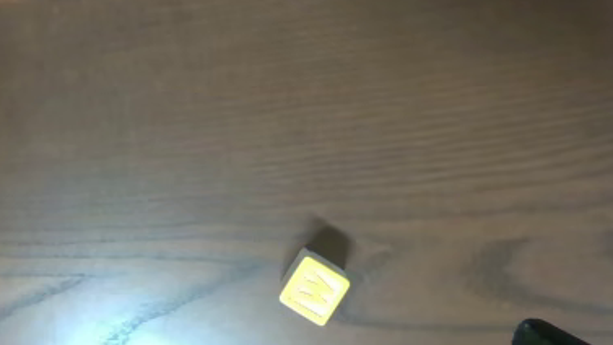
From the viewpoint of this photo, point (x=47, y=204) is 31.9 centimetres away.
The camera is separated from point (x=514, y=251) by 33.5 centimetres.
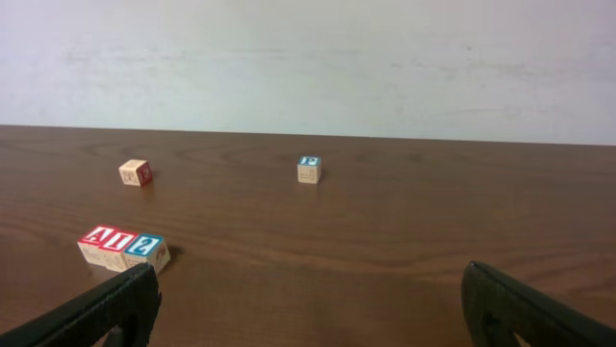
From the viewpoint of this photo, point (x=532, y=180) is 46.2 centimetres away.
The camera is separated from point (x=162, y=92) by 68.2 centimetres.
